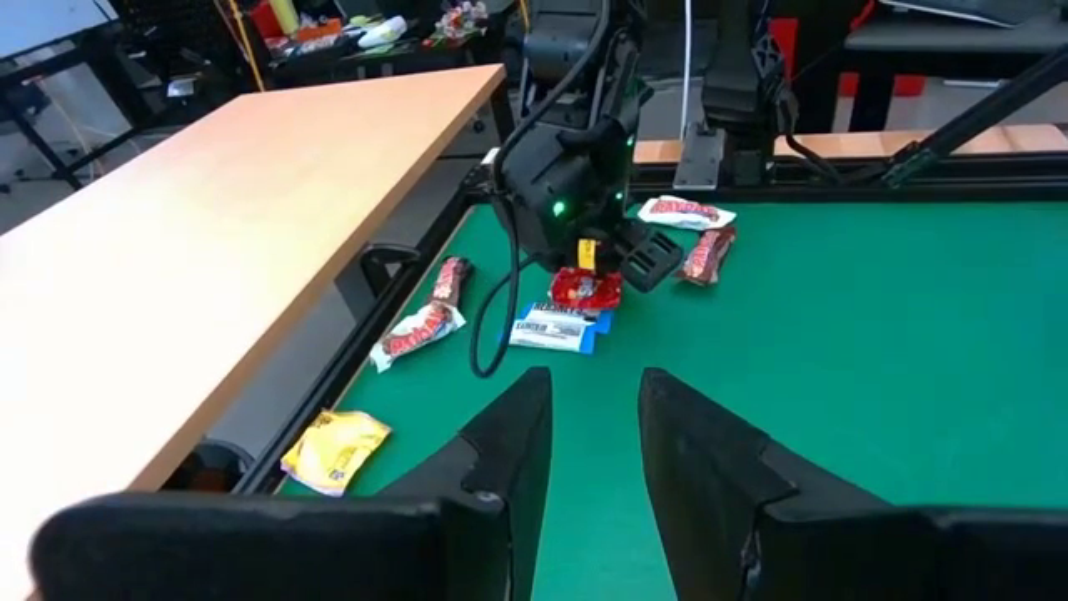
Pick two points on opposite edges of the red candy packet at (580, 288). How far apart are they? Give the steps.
Actual span: about 6.9 cm
Edges: (552, 285), (620, 293)
Span in the image = sqrt((620 - 552)^2 + (293 - 285)^2) = 68 px
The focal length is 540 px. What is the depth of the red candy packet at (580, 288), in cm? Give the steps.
Depth = focal length * actual span / span in the image = 540 * 6.9 / 68 = 54.8 cm
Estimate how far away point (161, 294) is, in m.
0.695
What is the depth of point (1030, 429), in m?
0.362
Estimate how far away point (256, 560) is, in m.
0.036
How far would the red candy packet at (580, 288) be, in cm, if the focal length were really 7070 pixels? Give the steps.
Depth = focal length * actual span / span in the image = 7070 * 6.9 / 68 = 717.4 cm
